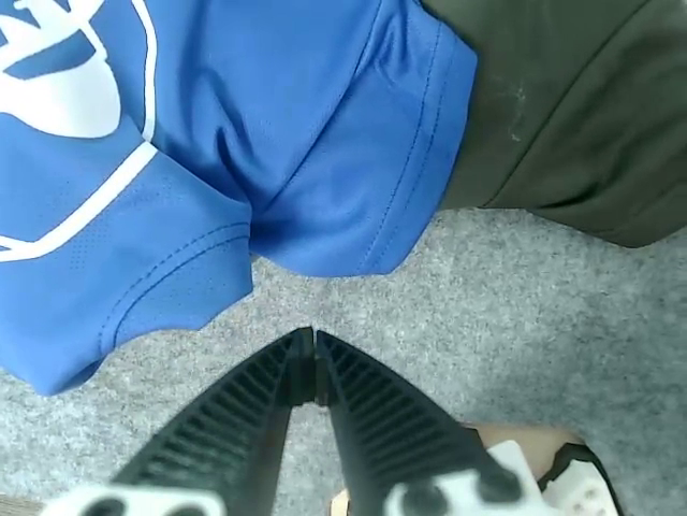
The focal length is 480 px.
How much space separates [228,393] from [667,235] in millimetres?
191

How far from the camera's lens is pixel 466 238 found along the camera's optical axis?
0.708 ft

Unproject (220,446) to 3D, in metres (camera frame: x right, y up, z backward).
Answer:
(-0.022, -0.035, -0.090)

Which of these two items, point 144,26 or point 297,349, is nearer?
point 297,349

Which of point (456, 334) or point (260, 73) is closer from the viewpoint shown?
point (260, 73)

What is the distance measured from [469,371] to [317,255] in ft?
0.30

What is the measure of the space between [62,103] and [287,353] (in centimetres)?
10.5

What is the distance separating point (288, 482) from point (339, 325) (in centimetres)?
9.2

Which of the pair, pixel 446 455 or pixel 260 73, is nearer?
pixel 446 455

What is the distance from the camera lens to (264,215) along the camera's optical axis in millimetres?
194

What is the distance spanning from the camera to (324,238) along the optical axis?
0.20 metres

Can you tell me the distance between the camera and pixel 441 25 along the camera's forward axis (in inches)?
7.08

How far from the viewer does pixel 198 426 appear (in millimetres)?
95

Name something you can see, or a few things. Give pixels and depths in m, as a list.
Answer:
- olive shirt [569,117]: 0.191 m

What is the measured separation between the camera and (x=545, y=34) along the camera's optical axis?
185mm

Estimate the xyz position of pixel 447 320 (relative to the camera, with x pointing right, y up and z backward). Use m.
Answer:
(0.049, -0.028, -0.224)

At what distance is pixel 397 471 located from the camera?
0.08 meters

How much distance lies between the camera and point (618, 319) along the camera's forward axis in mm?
217
